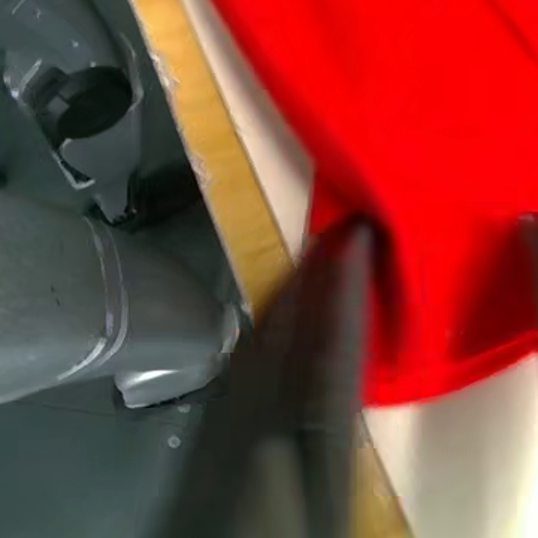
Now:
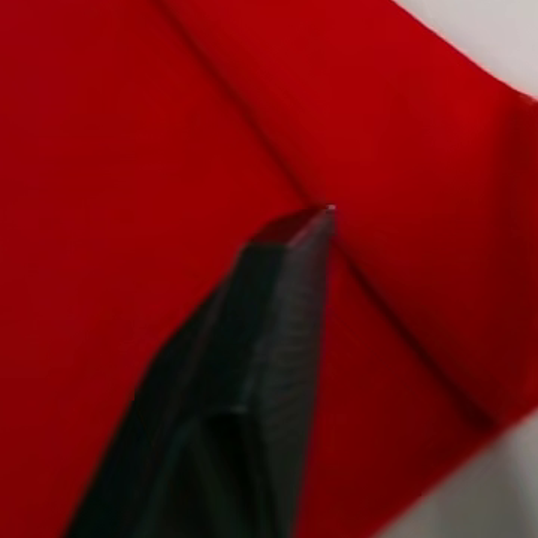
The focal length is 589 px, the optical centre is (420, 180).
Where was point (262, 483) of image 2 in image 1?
on the gripper
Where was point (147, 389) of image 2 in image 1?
on the gripper
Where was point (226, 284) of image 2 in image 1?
on the gripper
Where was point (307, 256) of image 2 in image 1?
on the gripper
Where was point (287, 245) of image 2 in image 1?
on the gripper
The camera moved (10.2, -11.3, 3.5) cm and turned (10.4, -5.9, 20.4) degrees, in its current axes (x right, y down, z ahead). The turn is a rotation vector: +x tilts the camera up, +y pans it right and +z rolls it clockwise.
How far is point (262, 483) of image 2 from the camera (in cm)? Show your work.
Match in image 1: it moves with the camera, so can't triangulate
Depth: about 6.4 cm
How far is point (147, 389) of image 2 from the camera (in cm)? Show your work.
Match in image 1: it moves with the camera, so can't triangulate
Depth: about 6.3 cm
